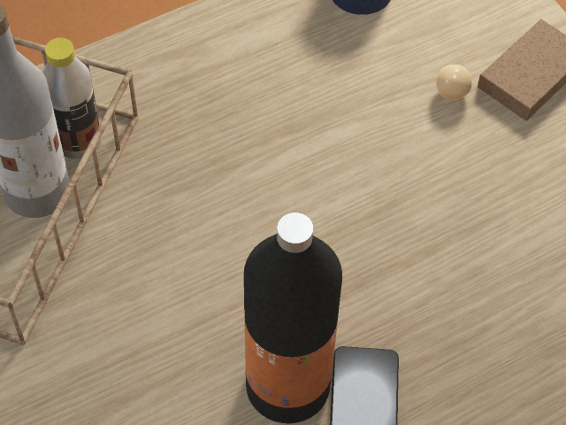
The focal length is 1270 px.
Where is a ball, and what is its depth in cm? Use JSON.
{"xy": [454, 82], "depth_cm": 149.9}
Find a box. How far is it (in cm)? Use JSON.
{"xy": [528, 71], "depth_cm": 152.7}
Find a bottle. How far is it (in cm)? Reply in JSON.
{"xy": [290, 321], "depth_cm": 111.7}
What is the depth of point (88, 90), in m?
1.40
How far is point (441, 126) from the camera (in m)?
1.51
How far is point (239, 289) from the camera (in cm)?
139.0
